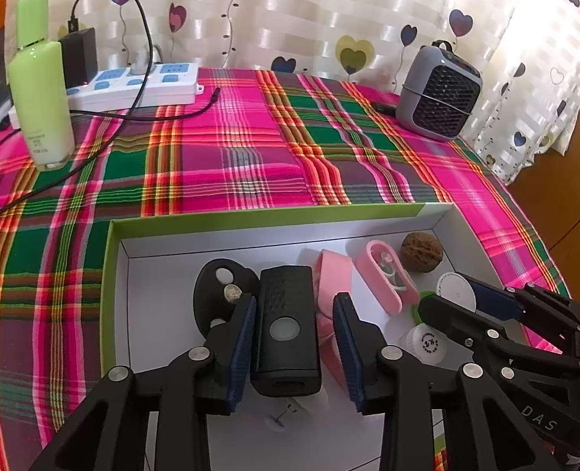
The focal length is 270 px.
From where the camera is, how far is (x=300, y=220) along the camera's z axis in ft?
0.52

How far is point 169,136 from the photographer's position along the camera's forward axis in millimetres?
220

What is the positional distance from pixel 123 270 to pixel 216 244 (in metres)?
0.06

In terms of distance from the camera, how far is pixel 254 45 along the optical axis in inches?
13.59

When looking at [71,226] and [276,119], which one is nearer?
[71,226]

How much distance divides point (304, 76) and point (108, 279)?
397 mm

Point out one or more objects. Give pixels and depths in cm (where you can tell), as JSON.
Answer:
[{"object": "white cap", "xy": [426, 342], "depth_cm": 13.4}, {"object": "power strip", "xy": [135, 82], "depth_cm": 22.9}, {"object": "green bottle", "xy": [42, 97]}, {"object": "grey heater", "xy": [439, 94], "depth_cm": 28.6}]

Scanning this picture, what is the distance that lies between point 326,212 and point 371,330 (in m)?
0.08

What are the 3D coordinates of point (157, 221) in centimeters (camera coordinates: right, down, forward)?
(-6.8, -0.7, 12.9)

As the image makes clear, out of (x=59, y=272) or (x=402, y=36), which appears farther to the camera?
(x=402, y=36)

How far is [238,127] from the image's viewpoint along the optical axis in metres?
0.24

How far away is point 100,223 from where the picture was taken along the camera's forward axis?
0.499 feet

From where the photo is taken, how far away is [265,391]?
101 mm

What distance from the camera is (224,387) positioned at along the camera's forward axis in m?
0.07

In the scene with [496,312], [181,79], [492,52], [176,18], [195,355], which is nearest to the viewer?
[195,355]

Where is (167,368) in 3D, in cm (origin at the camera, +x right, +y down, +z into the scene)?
(-4.0, 4.3, 7.5)

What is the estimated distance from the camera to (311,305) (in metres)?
0.11

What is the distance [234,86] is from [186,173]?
18.1 cm
